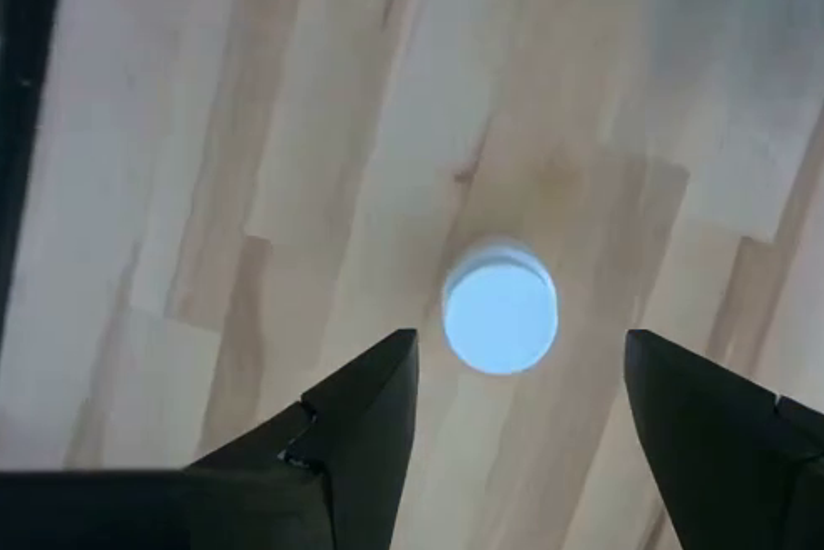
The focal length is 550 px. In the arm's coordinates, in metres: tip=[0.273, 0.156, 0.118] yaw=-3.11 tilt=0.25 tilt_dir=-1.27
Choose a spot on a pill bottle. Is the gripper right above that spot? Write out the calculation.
Pill bottle: at (498, 316)
Where the gripper would land: (530, 304)
Offset right in the picture ≈ -0.009 m
Offset up in the picture ≈ -0.004 m
Picture right, in the arm's axes = (cos(yaw), sin(yaw)) = (cos(-3.11), sin(-3.11)) = (-1.000, -0.032)
Picture up, in the arm's axes = (-sin(yaw), cos(yaw)) = (0.032, -1.000)
Move = offset right × picture right + offset up × picture up = -0.009 × (-1.000, -0.032) + (-0.004) × (0.032, -1.000) = (0.009, 0.004) m
Goal = tip + move = (0.273, 0.156) + (0.009, 0.004) = (0.282, 0.160) m
Distance to move = √(0.009² + 0.004²) = 0.010 m
Lined up (within 0.02 m)? 0.010 < 0.02, so yes
